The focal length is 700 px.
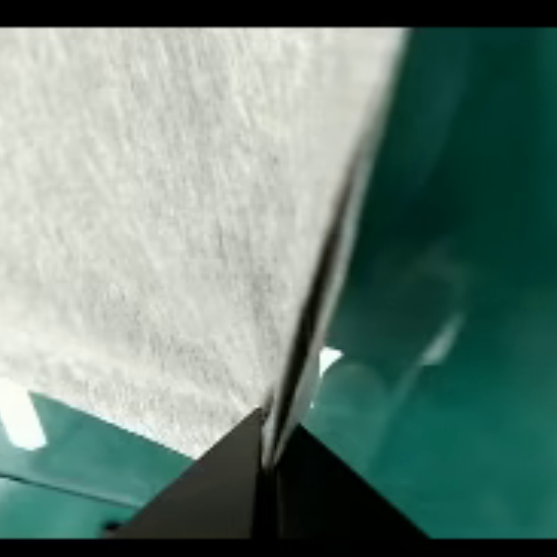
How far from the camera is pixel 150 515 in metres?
0.107

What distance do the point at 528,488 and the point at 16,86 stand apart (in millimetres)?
180

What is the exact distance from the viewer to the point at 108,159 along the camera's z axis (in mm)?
178

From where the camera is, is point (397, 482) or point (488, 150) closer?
point (488, 150)

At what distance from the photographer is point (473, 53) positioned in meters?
0.141

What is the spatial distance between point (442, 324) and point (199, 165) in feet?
0.241

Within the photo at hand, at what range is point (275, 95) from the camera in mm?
157

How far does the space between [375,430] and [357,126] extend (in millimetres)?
97

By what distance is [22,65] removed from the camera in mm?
170

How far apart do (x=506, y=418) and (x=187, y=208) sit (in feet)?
0.342

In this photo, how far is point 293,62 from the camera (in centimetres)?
15.1

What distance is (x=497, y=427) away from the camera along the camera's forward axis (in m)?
0.197

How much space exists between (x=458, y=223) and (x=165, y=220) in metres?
0.074

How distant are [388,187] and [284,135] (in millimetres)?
26

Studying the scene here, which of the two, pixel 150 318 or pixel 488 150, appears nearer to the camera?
pixel 488 150

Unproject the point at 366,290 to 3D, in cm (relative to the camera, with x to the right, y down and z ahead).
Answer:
(2.3, 0.3, 18.1)

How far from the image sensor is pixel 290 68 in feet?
0.499

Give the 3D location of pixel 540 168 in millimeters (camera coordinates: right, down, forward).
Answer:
(54, -23, 151)

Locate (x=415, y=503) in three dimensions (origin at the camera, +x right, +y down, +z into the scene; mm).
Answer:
(44, 73, 225)

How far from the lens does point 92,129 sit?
174mm
